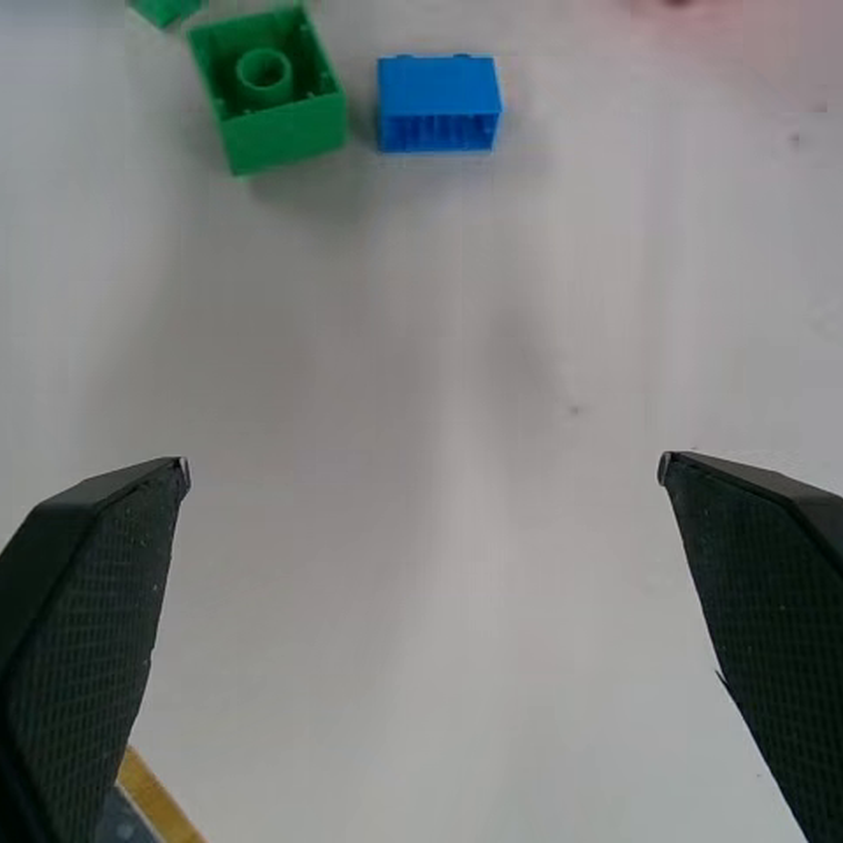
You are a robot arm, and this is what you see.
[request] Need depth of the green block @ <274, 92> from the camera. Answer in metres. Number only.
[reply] 0.187
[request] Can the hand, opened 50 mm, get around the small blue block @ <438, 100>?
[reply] Yes
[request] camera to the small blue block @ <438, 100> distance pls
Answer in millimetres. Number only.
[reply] 189
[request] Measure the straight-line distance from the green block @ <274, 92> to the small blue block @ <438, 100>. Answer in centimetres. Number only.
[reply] 4.4
